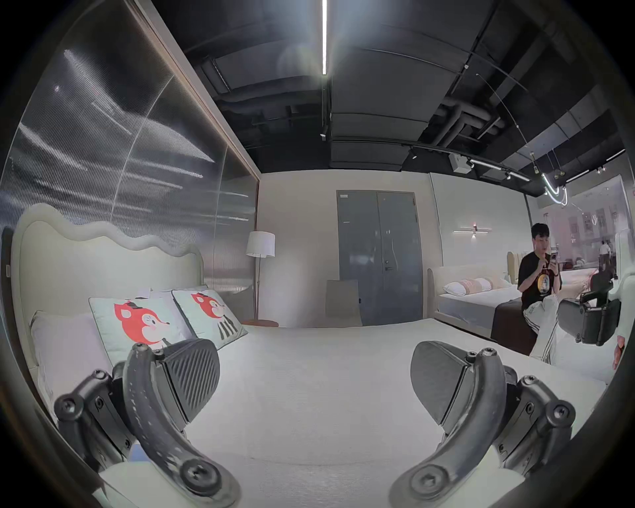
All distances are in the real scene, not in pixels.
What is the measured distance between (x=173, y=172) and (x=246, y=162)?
160.0 centimetres

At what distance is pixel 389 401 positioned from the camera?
442 millimetres

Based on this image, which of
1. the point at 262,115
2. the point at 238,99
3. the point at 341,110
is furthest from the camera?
the point at 262,115

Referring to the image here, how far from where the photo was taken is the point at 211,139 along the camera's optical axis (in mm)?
1605

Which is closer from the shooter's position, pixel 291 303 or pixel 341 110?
pixel 341 110

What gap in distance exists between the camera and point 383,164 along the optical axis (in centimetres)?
295.5

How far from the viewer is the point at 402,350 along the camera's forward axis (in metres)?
0.825

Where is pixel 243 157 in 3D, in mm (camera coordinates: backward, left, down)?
(-2390, 1093, -1418)

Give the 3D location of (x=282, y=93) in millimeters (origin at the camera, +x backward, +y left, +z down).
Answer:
(-2111, 522, -2403)

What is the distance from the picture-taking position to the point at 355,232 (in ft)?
9.876

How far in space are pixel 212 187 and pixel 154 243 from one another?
104.1cm

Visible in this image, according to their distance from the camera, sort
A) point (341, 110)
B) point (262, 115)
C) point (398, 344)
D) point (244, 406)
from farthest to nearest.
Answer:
1. point (262, 115)
2. point (341, 110)
3. point (398, 344)
4. point (244, 406)

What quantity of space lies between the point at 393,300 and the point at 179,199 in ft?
10.237

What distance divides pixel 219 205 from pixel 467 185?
4.515m

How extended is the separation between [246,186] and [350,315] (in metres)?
2.385

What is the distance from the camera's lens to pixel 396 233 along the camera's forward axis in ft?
9.781

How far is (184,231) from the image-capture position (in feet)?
4.323

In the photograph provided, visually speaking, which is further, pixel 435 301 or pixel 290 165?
pixel 290 165

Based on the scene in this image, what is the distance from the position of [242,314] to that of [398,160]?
3443 mm

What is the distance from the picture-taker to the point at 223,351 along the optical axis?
831mm

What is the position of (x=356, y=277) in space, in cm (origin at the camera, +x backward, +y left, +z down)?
(-292.6, -60.6, 38.2)

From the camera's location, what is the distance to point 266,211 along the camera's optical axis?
10.205 feet

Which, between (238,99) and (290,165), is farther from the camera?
(290,165)
